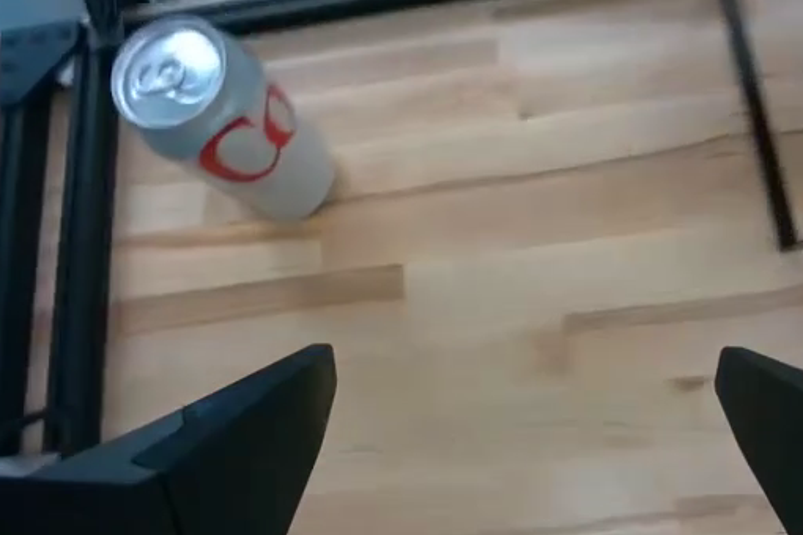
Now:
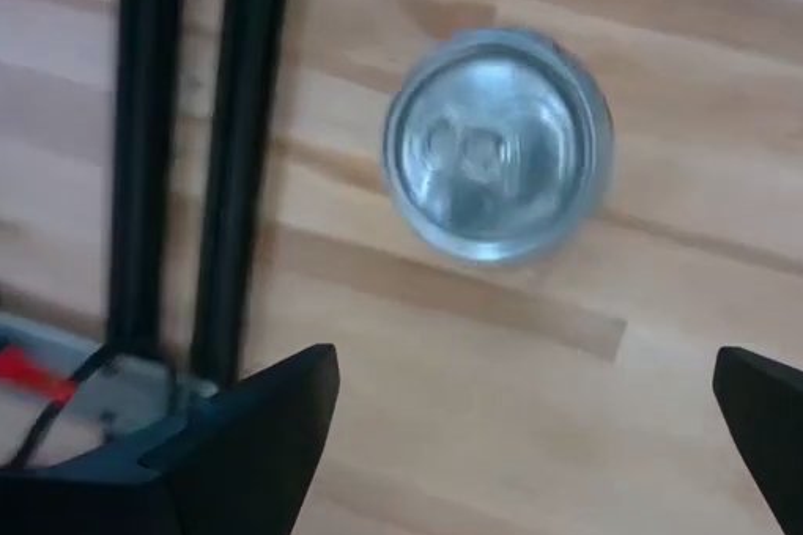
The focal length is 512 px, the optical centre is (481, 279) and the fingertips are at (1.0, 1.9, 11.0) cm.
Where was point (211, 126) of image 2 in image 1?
[60, 248]
